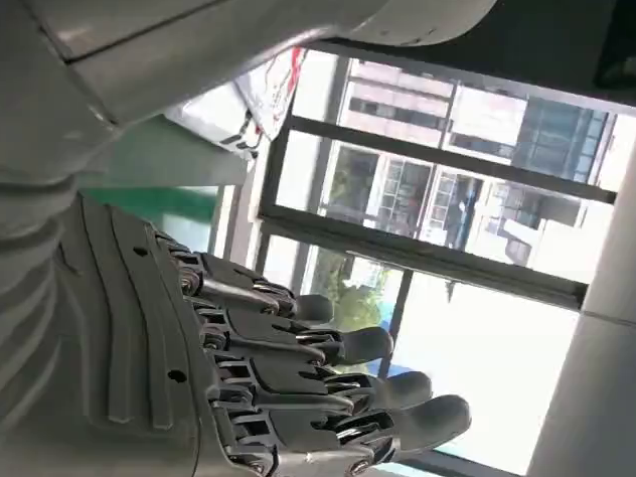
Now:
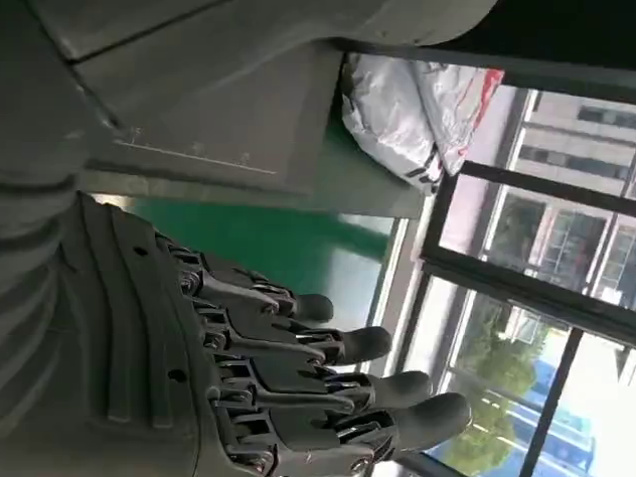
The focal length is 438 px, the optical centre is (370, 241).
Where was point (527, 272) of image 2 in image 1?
[365, 222]
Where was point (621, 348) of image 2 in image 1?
[448, 281]
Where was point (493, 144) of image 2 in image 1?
[324, 97]
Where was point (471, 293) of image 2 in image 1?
[313, 248]
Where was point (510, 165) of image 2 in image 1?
[341, 119]
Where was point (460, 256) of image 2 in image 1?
[299, 212]
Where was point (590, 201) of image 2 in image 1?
[413, 153]
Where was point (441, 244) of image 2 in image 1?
[278, 202]
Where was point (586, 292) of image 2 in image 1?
[416, 235]
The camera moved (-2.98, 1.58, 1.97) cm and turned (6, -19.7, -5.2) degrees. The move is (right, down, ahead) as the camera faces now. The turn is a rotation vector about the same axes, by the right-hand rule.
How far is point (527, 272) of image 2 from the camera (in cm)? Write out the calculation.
Match in image 1: (365, 222)
Lens distortion: small
Corrected for the turn = (365, 222) rotated by (-6, 19.7, 5.2) degrees = (521, 275)
Disparity in x = 521 - 527 = -6 px, too small to triangulate
Depth by eye: about 255.9 cm
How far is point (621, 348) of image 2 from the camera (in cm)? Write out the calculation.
Match in image 1: (448, 281)
Lens distortion: small
Corrected for the turn = (448, 281) rotated by (-6, 19.7, 5.2) degrees = (617, 353)
Disparity in y = 353 - 348 = 5 px, too small to triangulate
Depth by eye: about 230.3 cm
